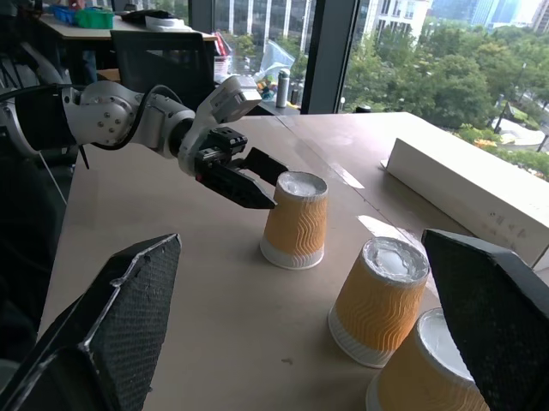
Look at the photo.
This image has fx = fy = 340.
1. how far away is the end cup seen at column 429, row 371 from the camera in this shot
(in cm) A rough figure will do.
approximately 19 centimeters
2. Distance of the spot at column 75, row 311 from the lens in cm? A rough figure will do.
approximately 6 centimeters
3. what's the real distance the spot at column 377, row 128 to the end cup seen at column 429, row 371
(in cm) A rough figure will do.
approximately 61 centimeters
4. how far away is the spot at column 514, row 218 from the camera in this shot
(in cm) A rough figure will do.
approximately 39 centimeters
5. At what distance from the camera does the spot at column 533, row 347 appear in cm? A rough figure will do.
approximately 6 centimeters
6. Please report the distance between the lens and the spot at column 326, row 395. (in cm) A rough figure will do.
approximately 24 centimeters
7. How far does the camera sit from the spot at column 468, row 350 in cm? A rough figure will do.
approximately 8 centimeters
8. Order the spot at column 377, row 128 and the spot at column 473, row 306 by distance to the camera: which is closest?
the spot at column 473, row 306
